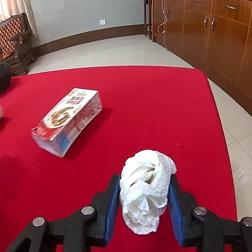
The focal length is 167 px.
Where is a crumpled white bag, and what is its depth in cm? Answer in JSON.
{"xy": [144, 193], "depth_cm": 8.7}
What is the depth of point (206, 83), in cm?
32.1
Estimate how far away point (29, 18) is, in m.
1.50
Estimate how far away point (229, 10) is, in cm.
74.1
